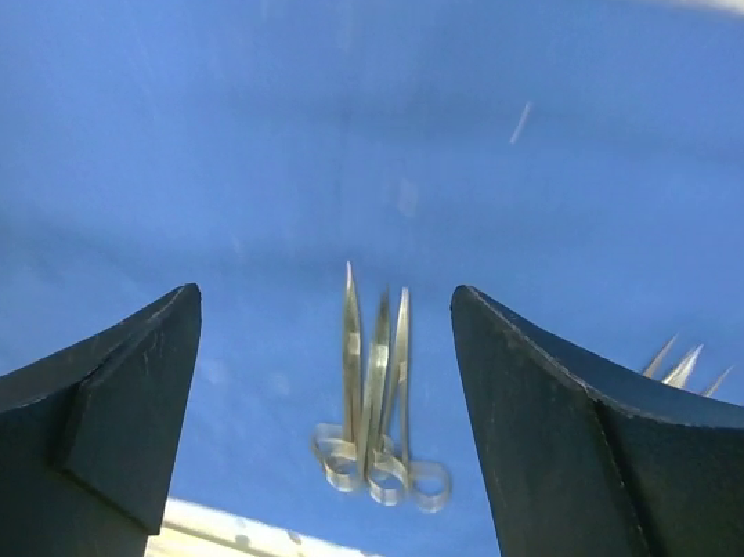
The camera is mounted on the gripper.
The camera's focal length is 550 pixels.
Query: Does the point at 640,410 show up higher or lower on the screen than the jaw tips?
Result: Lower
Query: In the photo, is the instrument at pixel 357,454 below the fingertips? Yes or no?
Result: Yes
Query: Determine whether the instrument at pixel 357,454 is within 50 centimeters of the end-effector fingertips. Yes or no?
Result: Yes
